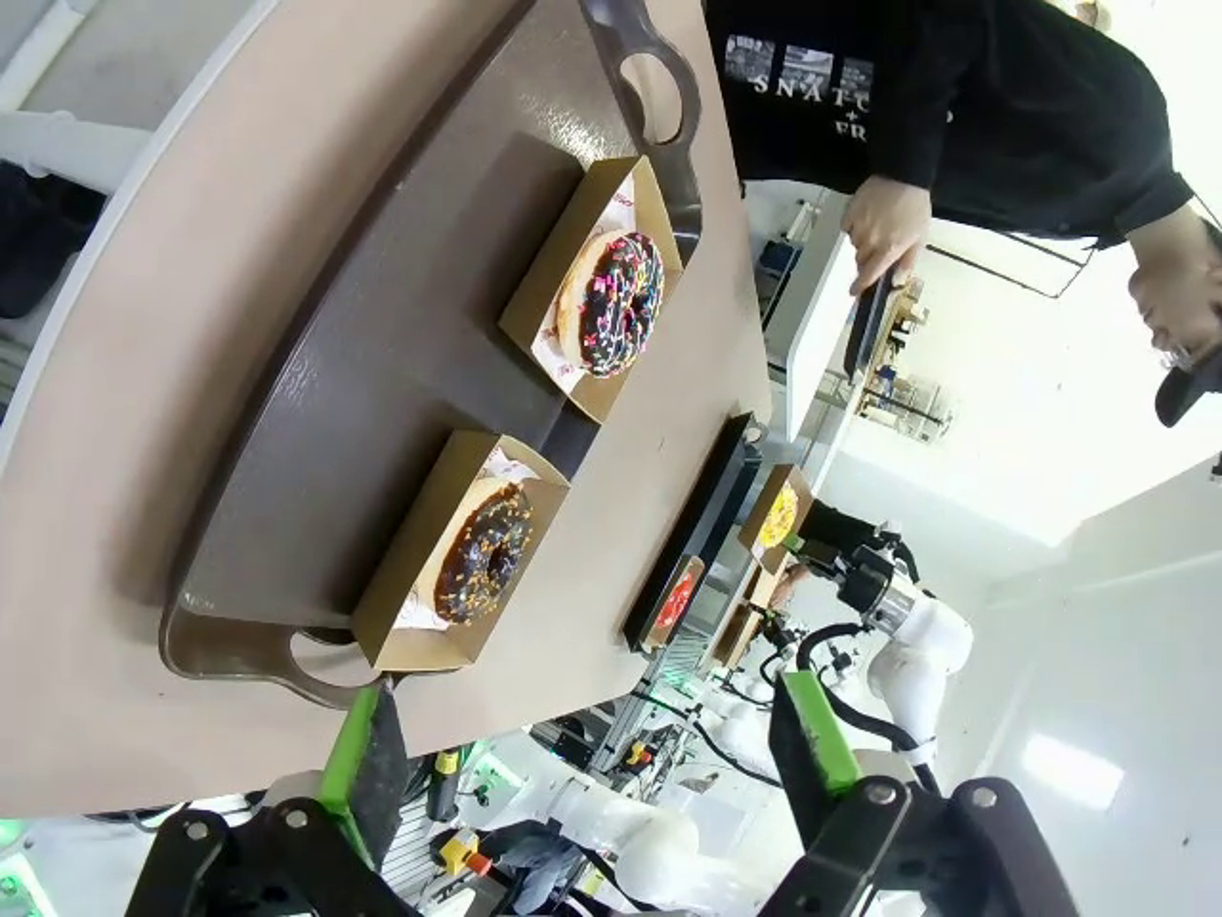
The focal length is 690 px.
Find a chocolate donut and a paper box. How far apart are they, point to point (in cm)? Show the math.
Chocolate donut: at (485, 553), depth ~ 40.4 cm
Paper box: at (422, 648), depth ~ 40.7 cm
Gap in the image plane ~ 7.4 cm
Depth gap = 40.7 - 40.4 = 0.3 cm
Straight-line distance = sqrt(gap in the image plane**2 + depth gap**2) = sqrt(7.4**2 + 0.3**2) = 7.4 cm
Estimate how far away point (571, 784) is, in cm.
107.4
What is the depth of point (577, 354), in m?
0.405
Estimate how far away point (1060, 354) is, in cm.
463.6
